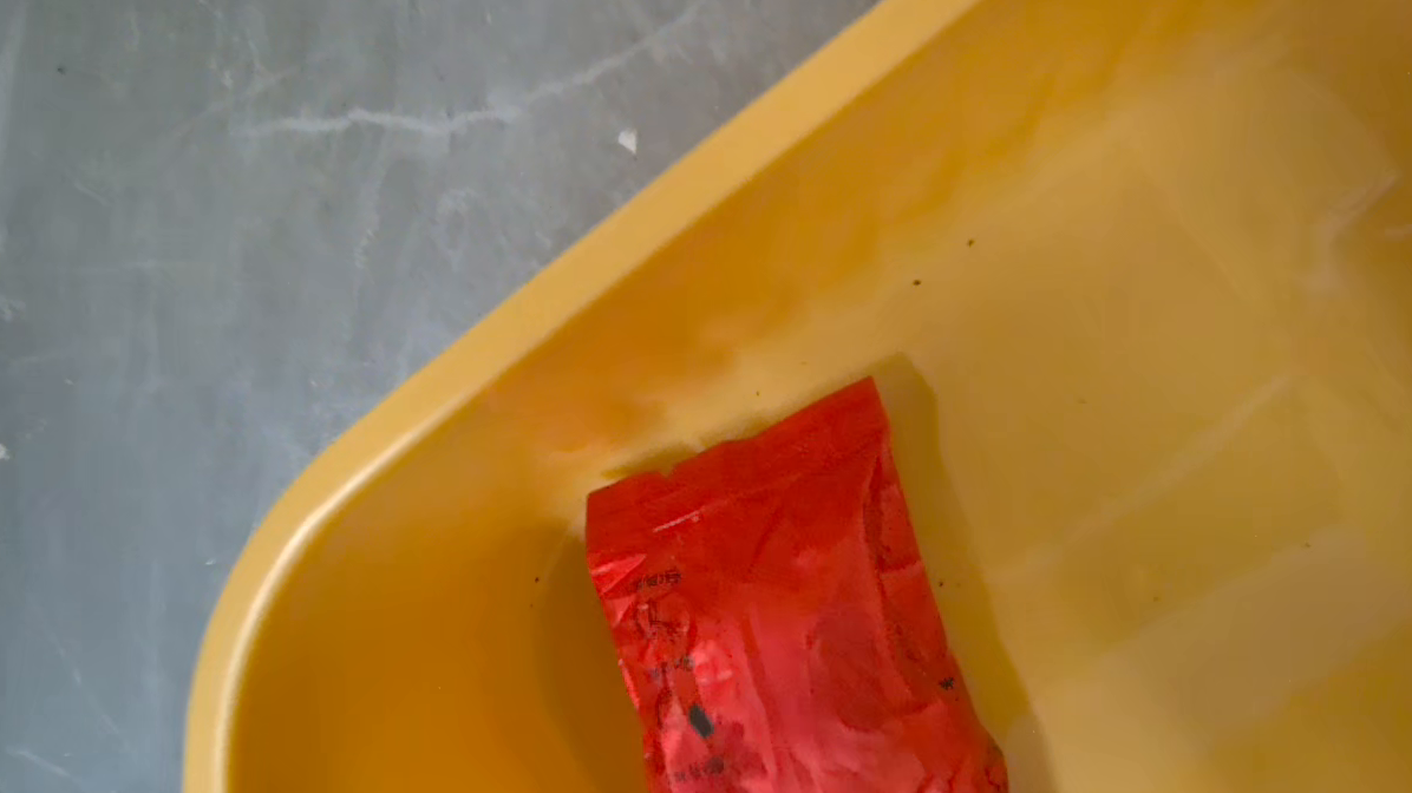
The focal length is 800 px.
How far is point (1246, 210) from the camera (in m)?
0.139
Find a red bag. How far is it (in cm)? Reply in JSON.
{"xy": [819, 757], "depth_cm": 12.3}
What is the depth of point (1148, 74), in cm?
13.6
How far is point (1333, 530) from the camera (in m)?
0.142
